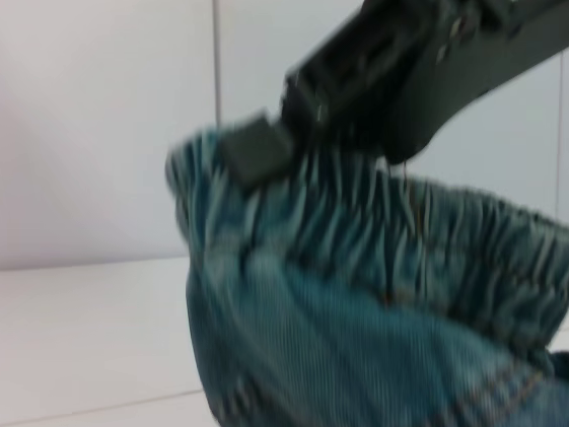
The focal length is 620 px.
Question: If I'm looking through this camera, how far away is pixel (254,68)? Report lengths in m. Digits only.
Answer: 1.104

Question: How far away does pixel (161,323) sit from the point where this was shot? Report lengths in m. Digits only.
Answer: 0.663

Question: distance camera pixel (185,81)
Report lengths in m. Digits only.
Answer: 1.045

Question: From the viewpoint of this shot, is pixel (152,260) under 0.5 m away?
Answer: no

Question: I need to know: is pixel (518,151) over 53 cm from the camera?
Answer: yes

